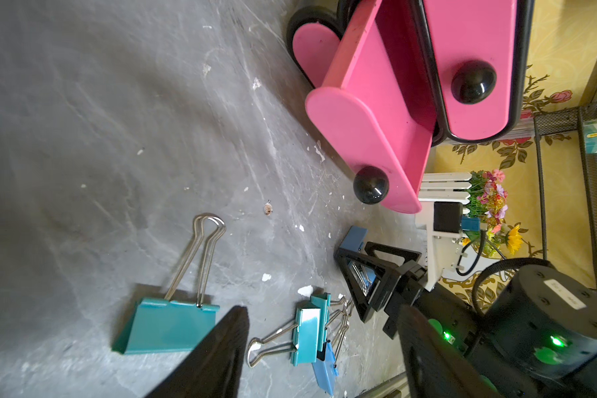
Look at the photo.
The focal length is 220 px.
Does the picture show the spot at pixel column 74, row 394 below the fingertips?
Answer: yes
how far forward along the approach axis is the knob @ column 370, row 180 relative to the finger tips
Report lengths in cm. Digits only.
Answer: 10.3
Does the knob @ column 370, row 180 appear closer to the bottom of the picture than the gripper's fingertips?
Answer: no
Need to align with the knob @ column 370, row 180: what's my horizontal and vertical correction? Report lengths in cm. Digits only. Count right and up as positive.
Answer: 4.1, 1.5
